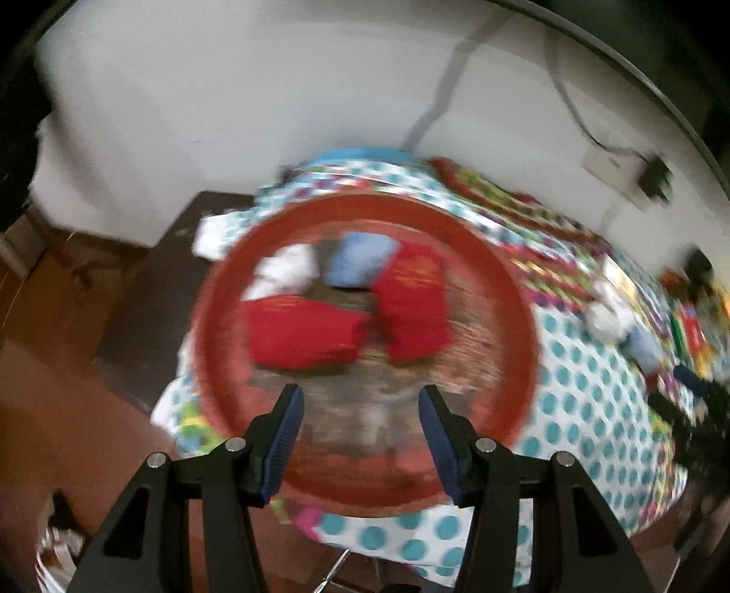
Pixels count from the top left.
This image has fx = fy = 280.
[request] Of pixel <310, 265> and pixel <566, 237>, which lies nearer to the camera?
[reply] pixel <310, 265>
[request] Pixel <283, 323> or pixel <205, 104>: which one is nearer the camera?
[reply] pixel <283, 323>
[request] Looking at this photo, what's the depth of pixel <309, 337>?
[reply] 20.4 centimetres
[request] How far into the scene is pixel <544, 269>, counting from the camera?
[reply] 32.8 centimetres
